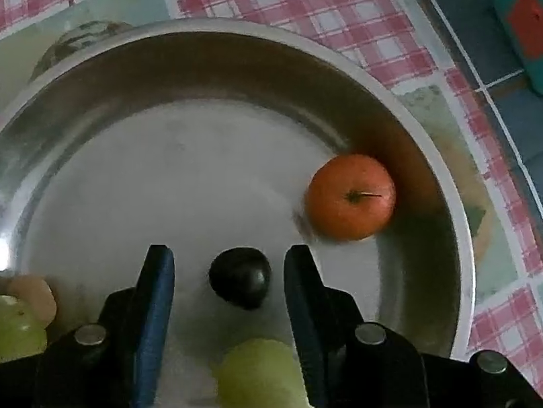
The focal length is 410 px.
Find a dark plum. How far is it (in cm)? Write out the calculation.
Location: (240, 277)
Endpoints: (210, 265), (269, 286)
Span in the image = √((269 − 210)² + (286 − 265)²) = 63 px
Real span ≈ 2.6 cm
Distance = focal length × real span ÷ span in the image = 410 × 2.6 ÷ 63 = 16.9 cm
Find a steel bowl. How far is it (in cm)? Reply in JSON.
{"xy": [6, 174], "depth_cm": 18.1}
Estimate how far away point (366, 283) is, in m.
0.171
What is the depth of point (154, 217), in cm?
19.1
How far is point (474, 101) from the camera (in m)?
0.196
